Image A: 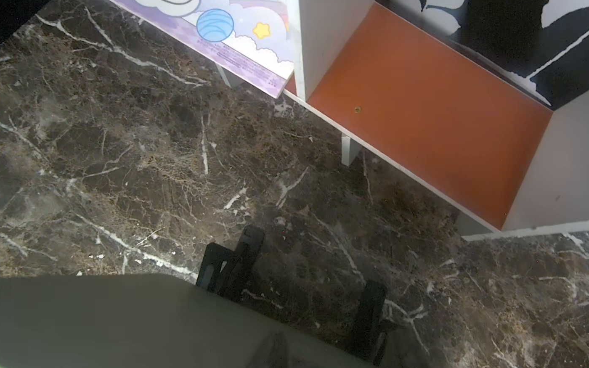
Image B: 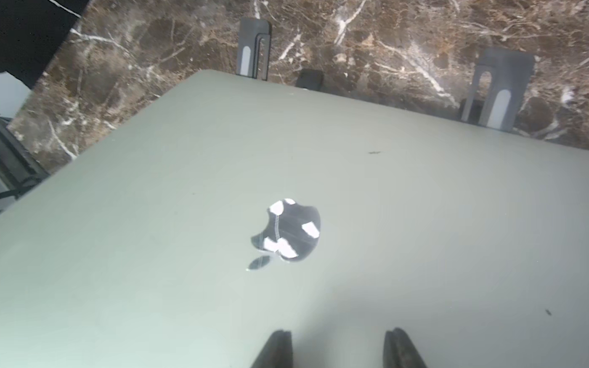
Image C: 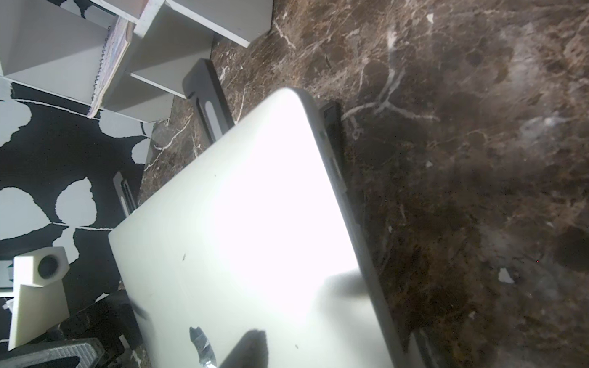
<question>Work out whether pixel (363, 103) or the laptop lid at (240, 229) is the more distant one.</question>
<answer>pixel (363, 103)</answer>
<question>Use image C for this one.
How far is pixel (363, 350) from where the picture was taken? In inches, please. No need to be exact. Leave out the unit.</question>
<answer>4</answer>
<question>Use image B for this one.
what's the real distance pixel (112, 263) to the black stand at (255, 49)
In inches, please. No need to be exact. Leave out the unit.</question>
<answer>7</answer>
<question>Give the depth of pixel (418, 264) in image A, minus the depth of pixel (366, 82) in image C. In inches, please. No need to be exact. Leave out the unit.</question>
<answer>6</answer>
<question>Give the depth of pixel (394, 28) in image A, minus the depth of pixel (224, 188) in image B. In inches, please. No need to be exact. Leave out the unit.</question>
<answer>6</answer>
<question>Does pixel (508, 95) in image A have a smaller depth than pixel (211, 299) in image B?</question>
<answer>no</answer>
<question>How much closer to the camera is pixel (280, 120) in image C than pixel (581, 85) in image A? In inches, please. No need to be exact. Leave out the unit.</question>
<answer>10</answer>
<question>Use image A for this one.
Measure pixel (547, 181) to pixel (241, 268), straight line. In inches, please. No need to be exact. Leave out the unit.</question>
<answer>14</answer>
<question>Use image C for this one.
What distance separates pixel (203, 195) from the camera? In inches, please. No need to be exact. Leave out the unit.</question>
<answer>6</answer>
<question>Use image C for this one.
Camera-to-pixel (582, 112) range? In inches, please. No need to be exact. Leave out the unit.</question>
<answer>4</answer>
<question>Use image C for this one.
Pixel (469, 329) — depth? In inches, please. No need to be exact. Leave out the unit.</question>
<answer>5</answer>
